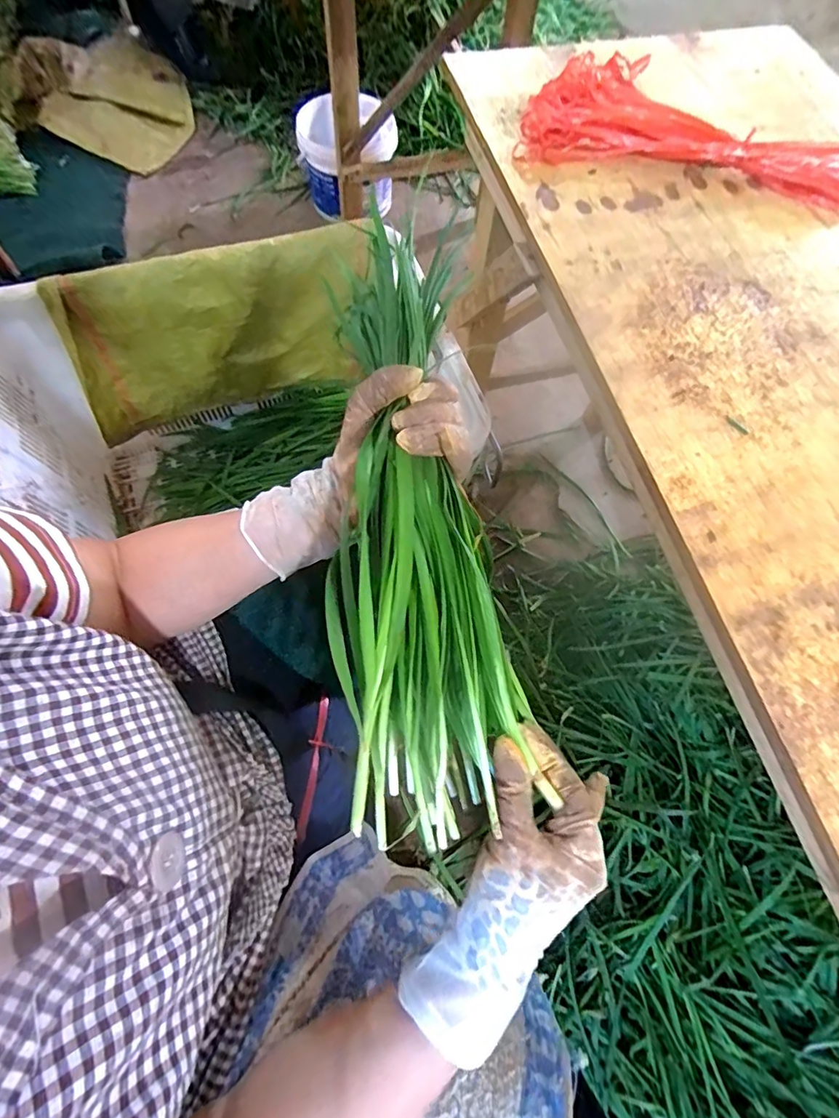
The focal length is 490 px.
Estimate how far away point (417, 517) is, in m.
0.300
